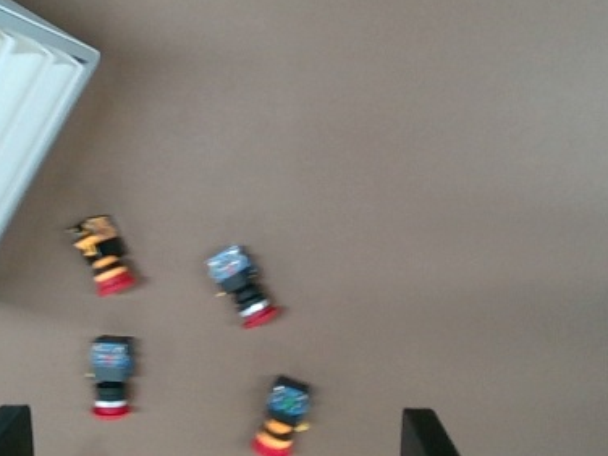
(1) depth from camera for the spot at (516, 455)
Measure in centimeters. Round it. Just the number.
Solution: 63
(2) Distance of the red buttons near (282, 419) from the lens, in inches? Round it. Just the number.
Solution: 24
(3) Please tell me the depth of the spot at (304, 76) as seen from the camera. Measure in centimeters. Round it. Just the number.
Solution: 59
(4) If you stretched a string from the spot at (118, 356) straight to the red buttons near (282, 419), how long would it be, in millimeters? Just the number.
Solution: 169
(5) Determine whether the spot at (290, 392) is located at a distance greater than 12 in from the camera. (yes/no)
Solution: yes
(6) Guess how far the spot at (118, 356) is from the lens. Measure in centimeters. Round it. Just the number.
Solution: 60
